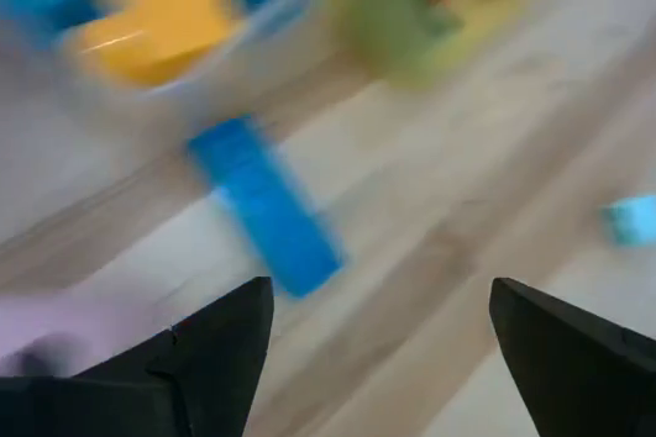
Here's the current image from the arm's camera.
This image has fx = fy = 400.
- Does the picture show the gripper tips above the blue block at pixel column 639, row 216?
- No
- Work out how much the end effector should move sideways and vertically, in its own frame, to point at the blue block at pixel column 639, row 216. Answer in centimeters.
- Right 19.0 cm; down 3.3 cm
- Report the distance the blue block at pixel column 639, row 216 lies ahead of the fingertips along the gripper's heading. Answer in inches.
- 6.6 in
